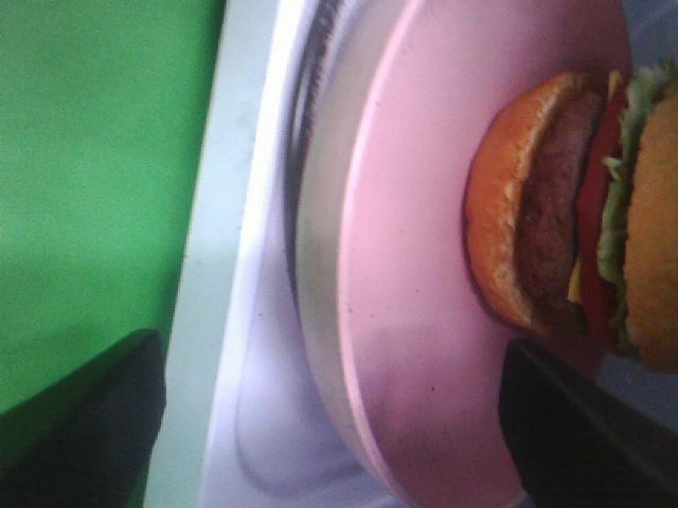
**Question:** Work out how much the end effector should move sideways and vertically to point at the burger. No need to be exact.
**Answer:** 76 mm right / 19 mm up.

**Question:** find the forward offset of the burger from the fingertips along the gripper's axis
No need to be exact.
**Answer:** About 62 mm.

